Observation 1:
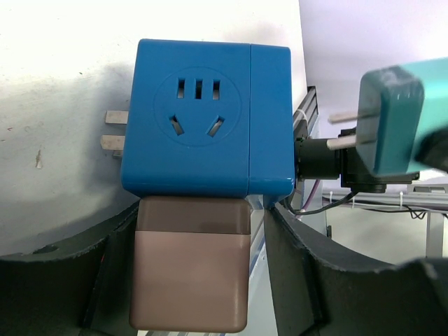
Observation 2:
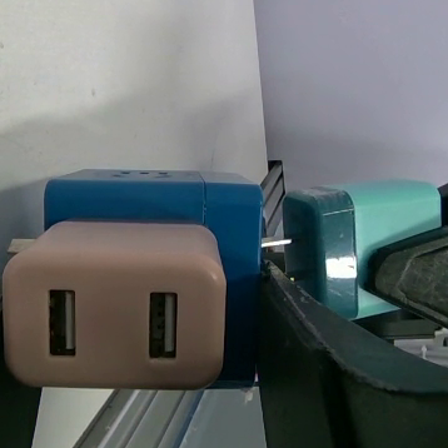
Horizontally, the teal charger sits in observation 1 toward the right.
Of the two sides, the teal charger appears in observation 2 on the right.
